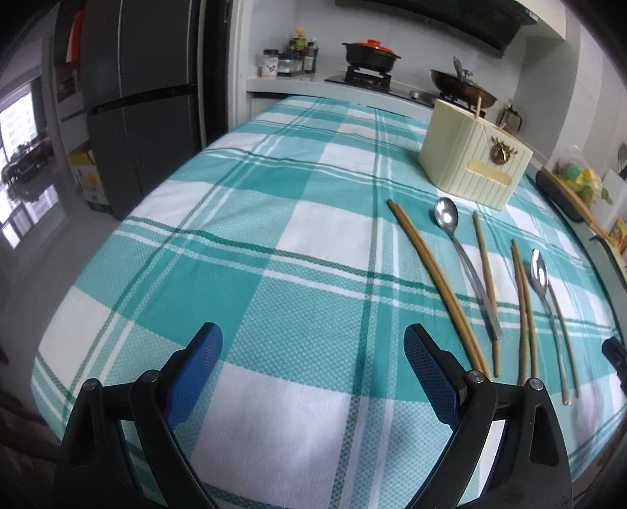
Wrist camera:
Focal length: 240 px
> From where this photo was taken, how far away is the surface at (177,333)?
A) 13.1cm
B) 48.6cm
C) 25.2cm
A
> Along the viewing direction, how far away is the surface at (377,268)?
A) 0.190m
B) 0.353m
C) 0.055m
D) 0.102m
A
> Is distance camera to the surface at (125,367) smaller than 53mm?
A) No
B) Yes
A
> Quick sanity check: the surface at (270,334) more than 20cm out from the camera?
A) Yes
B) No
B
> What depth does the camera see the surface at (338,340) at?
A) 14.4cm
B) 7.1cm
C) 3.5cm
A
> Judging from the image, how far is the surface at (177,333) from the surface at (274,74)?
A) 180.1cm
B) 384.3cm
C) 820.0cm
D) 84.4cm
D
